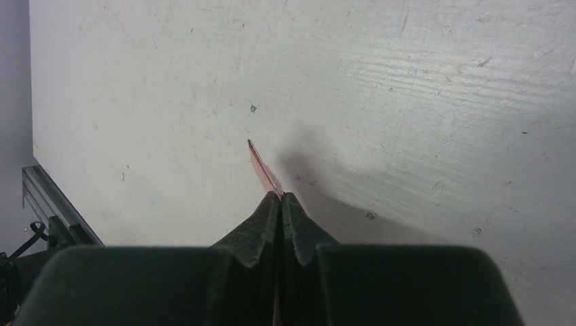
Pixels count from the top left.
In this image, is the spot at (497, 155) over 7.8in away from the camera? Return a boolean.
False
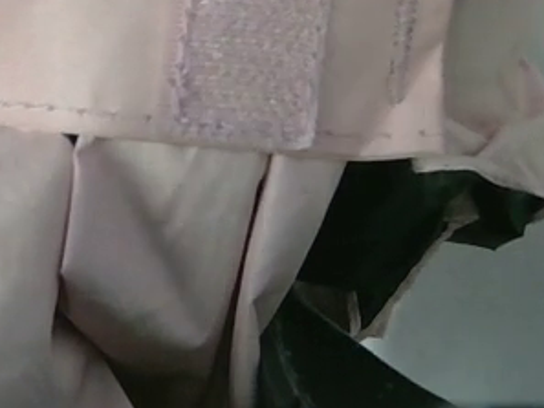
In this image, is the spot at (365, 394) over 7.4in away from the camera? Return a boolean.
False
